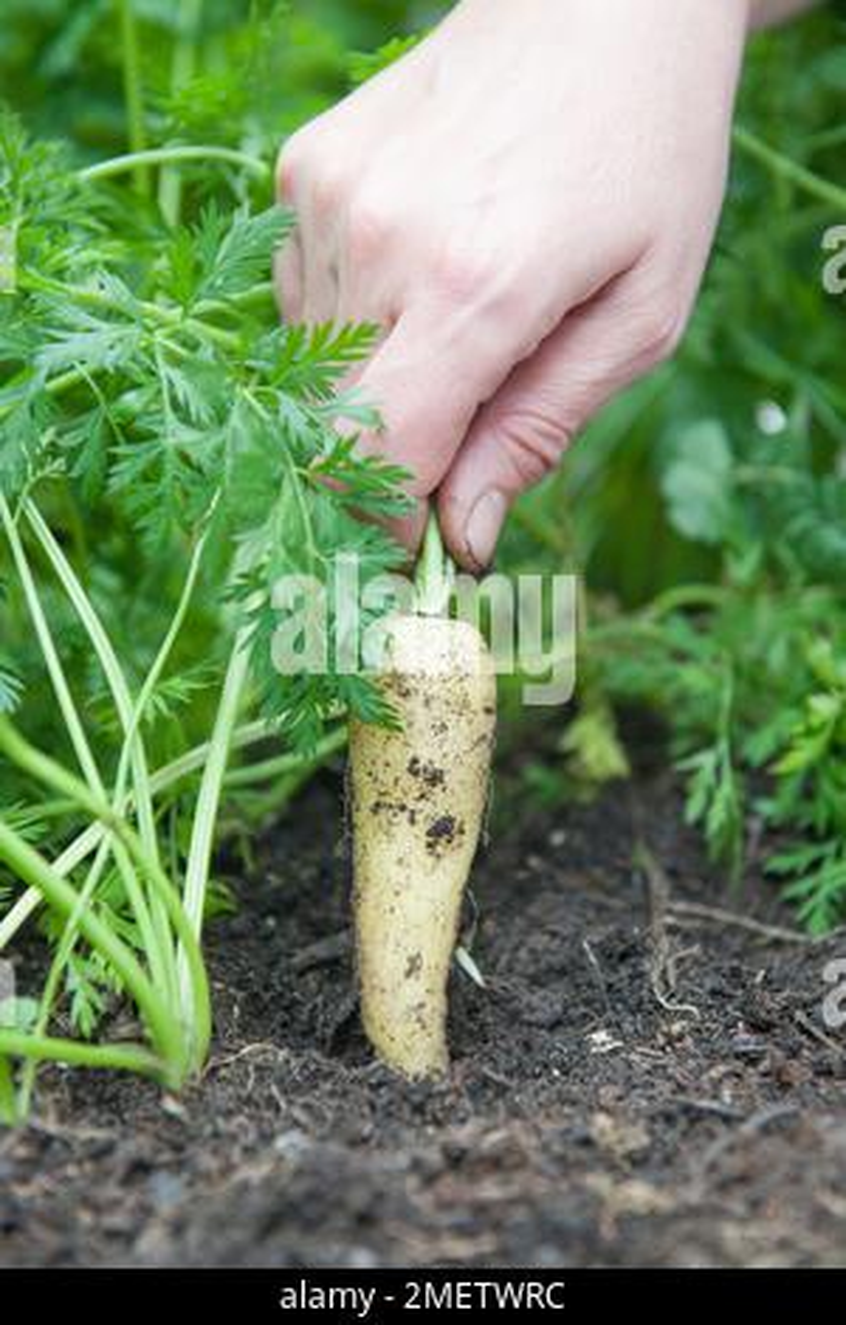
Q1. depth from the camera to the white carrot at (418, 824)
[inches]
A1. 23.1 inches.

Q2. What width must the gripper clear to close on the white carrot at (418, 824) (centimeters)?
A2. 2.8 centimeters.

